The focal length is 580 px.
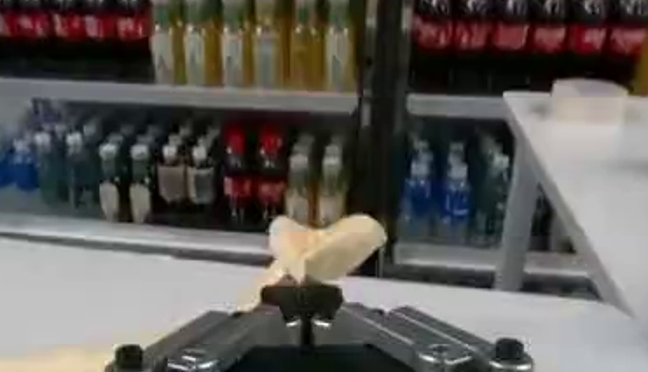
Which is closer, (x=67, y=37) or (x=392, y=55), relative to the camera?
(x=392, y=55)

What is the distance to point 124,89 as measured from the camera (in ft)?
3.828

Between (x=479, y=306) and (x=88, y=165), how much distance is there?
42.20 inches

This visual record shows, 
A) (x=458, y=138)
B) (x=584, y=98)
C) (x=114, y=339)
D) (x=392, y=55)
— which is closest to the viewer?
(x=114, y=339)

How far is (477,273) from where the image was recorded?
1182 millimetres

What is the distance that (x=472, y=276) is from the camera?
3.908 ft

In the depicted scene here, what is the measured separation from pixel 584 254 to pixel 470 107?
65.1 centimetres

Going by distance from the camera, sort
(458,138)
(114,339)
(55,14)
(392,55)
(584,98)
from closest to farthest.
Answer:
(114,339), (584,98), (392,55), (55,14), (458,138)

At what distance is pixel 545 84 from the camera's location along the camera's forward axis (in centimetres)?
116.1

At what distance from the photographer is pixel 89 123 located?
1.331 meters

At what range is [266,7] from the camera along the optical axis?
1.132 metres

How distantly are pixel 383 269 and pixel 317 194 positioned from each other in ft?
0.750

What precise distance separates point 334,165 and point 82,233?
588 mm

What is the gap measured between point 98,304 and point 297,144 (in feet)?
3.003

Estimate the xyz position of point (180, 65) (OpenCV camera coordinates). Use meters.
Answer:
(-0.299, -0.251, 1.182)

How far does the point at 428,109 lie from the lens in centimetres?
113.4

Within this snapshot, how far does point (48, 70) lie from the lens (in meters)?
1.224

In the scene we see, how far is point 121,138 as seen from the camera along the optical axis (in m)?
1.310

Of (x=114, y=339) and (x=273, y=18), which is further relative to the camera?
(x=273, y=18)

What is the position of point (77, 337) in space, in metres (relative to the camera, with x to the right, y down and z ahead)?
(-0.164, 0.101, 0.376)

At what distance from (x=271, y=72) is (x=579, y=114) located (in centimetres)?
58.3

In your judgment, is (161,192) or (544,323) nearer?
(544,323)

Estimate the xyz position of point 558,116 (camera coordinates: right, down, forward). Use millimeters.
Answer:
(336, -101, 854)
